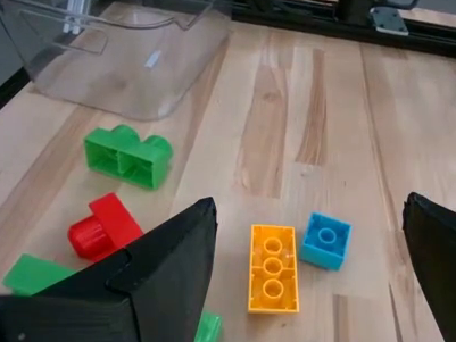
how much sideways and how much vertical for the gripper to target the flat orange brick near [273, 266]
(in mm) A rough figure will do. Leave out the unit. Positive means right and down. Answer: (-17, 107)
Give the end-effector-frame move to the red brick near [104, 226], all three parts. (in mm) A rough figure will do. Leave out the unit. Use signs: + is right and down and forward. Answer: (-130, 75, 118)
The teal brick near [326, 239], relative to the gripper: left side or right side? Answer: right
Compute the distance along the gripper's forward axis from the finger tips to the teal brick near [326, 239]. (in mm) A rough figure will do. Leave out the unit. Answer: 146
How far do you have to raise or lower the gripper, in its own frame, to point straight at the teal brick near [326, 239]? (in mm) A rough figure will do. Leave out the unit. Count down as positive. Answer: 103
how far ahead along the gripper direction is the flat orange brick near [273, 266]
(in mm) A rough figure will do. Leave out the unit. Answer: 118
